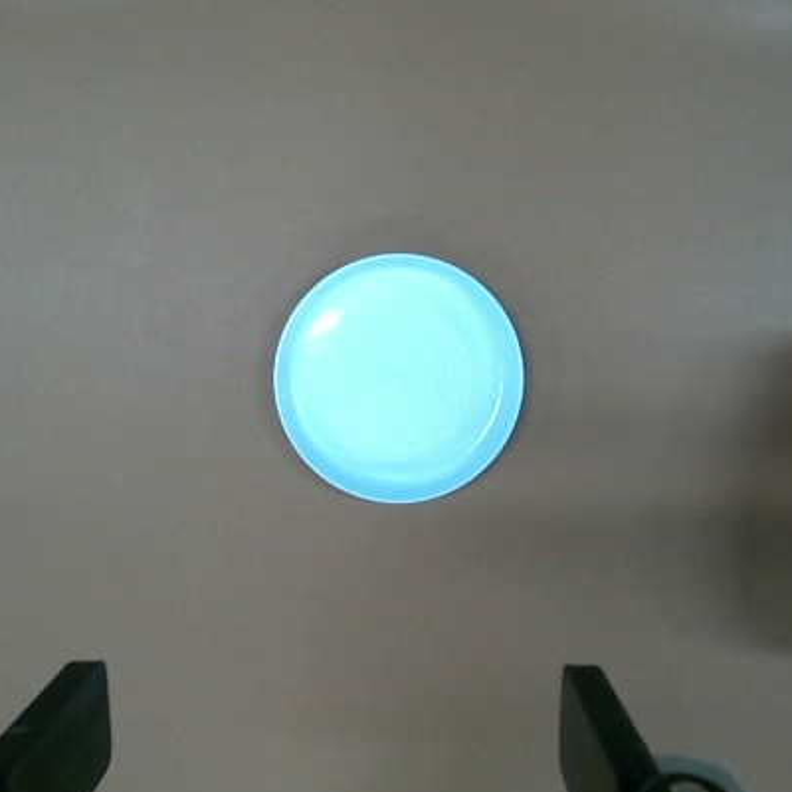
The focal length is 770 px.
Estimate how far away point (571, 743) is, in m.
0.147
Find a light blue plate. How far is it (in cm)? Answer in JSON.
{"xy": [400, 379], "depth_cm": 58.5}
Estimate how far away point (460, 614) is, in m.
0.607
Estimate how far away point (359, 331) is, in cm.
58.1
